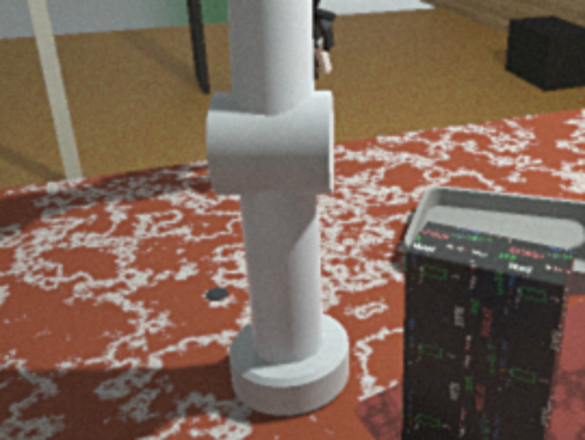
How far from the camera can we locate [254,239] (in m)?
0.48

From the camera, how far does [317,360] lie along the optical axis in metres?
0.52

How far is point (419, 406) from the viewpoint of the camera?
1.381 feet

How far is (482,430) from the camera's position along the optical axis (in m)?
0.41

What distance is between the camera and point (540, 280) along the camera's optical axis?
1.115ft

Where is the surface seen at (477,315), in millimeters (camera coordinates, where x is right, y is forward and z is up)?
(103, 369, -53)

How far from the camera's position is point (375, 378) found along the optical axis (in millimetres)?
548

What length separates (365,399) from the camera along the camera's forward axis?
52.8cm

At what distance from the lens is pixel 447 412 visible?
41.2 centimetres

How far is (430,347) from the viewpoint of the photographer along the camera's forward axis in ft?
1.30
